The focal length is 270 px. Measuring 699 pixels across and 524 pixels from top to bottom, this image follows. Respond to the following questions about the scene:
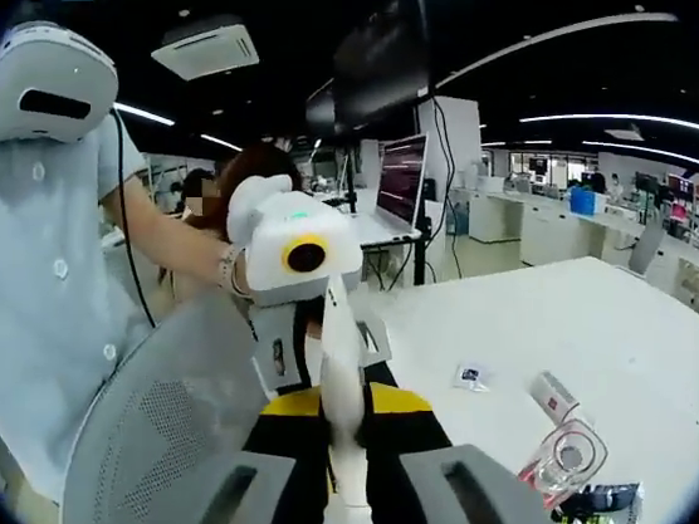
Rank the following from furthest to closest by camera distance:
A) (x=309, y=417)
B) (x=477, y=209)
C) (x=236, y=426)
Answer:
(x=477, y=209), (x=236, y=426), (x=309, y=417)

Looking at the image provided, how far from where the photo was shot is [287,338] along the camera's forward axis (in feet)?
0.53

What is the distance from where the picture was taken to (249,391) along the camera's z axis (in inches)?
12.07

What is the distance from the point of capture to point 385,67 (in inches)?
19.12

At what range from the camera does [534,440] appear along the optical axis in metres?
0.20

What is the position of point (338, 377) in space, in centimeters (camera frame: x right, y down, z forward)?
(-0.4, 4.4, 9.4)

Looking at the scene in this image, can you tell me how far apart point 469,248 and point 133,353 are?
3.54 metres

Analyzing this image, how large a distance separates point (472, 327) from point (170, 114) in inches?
189.09

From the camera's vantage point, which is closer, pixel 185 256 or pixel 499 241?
pixel 185 256

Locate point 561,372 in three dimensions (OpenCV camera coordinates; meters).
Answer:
(0.334, 0.172, 0.290)

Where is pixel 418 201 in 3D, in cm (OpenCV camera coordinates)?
(15.6, -13.9, 58.2)

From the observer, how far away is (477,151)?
399.5cm

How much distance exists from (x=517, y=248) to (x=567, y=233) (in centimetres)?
127.6

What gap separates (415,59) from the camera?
0.38 m

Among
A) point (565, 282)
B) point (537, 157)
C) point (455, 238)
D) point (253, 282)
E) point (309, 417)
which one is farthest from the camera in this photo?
point (537, 157)

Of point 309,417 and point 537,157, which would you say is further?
point 537,157

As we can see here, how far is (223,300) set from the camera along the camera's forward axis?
32.7cm

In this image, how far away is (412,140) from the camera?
0.61m

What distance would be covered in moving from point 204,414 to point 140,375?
8.8 cm

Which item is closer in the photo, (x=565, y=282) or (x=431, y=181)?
(x=565, y=282)

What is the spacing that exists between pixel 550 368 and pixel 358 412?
398 mm

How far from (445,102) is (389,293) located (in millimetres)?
4642

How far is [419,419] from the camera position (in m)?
0.08
